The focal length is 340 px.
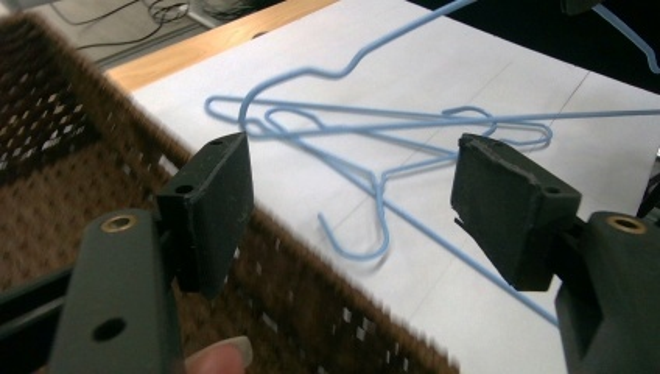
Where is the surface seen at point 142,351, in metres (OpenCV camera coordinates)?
(-0.026, 0.023, 0.047)

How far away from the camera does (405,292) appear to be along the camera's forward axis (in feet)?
0.85

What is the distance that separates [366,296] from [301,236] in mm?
154

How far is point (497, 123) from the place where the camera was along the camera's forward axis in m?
0.40

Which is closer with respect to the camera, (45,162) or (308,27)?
(45,162)

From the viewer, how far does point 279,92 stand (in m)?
0.41

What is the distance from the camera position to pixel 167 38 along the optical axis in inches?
69.78

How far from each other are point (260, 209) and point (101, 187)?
0.22 metres

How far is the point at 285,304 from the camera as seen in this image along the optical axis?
0.20 m

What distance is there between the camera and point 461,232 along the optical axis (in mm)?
298

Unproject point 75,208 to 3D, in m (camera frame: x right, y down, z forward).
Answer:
(-0.217, 0.018, 0.286)

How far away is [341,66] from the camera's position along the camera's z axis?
17.97 inches

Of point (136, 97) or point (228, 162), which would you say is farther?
point (136, 97)

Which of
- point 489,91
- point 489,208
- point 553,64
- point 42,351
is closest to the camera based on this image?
point 42,351

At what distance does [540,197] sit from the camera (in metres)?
0.07

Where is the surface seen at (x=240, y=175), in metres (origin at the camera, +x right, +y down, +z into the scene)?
(-0.027, -0.004, 0.103)

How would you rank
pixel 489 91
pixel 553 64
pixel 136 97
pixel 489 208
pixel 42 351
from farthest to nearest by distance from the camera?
pixel 553 64 → pixel 489 91 → pixel 136 97 → pixel 489 208 → pixel 42 351

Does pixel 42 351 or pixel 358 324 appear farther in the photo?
pixel 358 324

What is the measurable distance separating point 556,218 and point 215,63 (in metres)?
0.45

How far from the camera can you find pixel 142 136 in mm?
221

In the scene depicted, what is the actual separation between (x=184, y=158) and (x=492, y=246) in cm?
16.1

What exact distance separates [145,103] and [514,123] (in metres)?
0.43

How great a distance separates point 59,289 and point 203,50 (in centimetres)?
50.5
